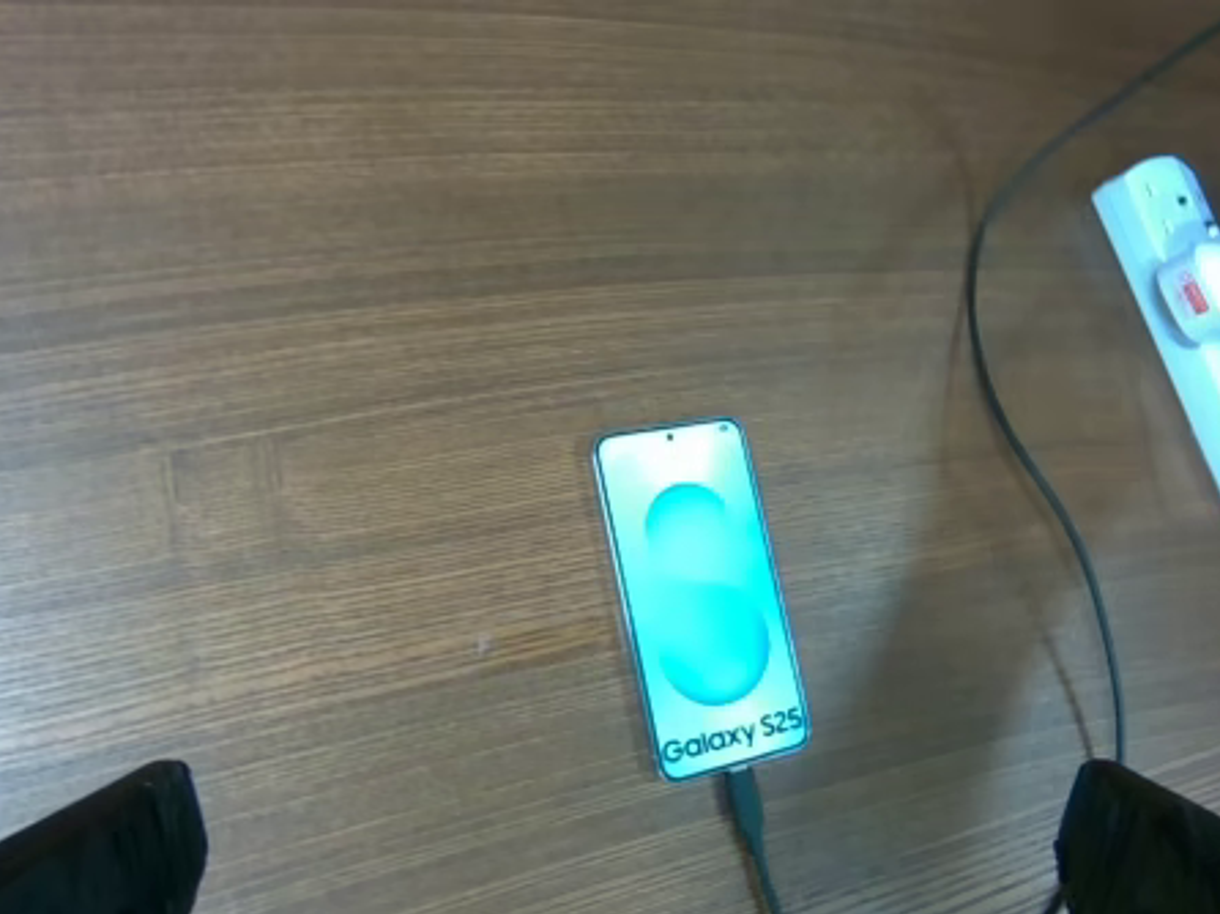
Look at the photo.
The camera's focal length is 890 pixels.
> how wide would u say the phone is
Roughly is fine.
7 cm
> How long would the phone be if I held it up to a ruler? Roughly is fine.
14 cm
